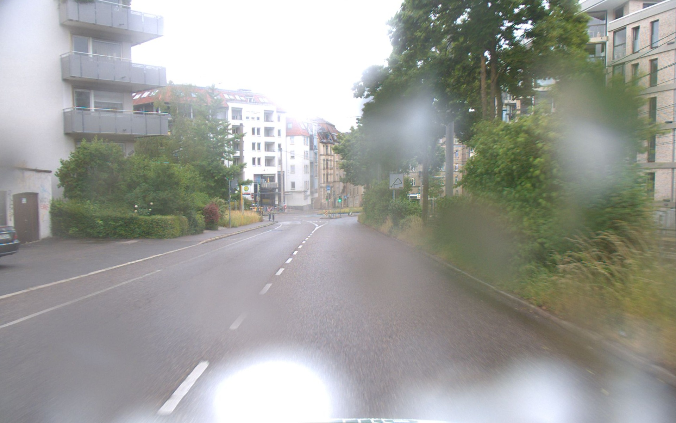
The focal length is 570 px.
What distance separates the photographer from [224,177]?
5806cm

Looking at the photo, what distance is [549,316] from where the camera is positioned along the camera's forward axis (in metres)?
7.91

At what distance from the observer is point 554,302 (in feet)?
26.9

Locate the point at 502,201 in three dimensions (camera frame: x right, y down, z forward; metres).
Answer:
(3.15, -0.12, 11.26)

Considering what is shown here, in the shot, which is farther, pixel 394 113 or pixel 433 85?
pixel 394 113

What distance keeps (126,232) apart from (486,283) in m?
21.1

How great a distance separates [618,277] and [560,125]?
2.46m

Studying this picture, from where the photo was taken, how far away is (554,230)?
8.36 meters

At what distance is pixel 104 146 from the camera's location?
96.4 feet

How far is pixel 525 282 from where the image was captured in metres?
9.39

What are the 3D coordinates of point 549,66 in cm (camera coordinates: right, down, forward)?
(481, -314, 1329)

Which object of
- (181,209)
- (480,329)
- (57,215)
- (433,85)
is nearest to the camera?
(480,329)

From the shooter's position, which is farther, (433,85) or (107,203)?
(107,203)

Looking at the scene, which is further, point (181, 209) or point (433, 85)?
point (181, 209)

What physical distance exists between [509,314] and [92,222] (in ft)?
79.3

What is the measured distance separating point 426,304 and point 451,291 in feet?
5.29

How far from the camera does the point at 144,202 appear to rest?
2876 cm

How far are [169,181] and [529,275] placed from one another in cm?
2353

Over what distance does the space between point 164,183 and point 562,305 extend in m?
25.0

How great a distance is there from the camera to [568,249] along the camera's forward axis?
8.20 metres

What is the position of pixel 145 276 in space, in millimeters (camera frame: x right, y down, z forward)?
(-4731, 1559, 13584)

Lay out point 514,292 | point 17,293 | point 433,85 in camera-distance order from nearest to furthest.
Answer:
point 514,292 → point 17,293 → point 433,85

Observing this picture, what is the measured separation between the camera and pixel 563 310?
25.6 ft
